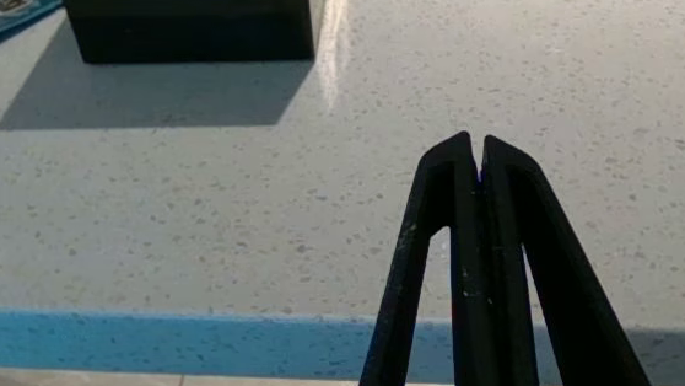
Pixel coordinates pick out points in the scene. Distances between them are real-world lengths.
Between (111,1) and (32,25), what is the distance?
0.326 feet

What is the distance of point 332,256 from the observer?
0.349 m

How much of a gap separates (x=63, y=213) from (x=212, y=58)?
0.133 meters

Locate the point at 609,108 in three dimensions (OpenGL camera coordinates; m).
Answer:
(0.142, 0.045, -0.407)

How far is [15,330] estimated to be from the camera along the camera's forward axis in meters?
0.353

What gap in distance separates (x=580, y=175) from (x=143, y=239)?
207 mm

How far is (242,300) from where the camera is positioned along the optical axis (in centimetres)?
33.7

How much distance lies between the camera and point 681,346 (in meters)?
0.307

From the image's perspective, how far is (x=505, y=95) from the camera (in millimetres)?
424

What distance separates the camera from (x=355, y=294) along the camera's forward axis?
0.333m

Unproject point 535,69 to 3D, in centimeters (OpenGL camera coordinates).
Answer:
(11.0, 7.0, -43.9)

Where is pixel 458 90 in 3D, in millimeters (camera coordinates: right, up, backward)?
(65, 56, -429)

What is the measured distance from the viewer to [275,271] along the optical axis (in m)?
0.347

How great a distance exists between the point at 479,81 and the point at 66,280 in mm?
235

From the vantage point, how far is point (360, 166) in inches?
15.39

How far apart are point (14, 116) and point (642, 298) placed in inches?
13.43

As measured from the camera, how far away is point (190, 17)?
45.0 centimetres

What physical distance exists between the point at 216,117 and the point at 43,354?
0.486ft
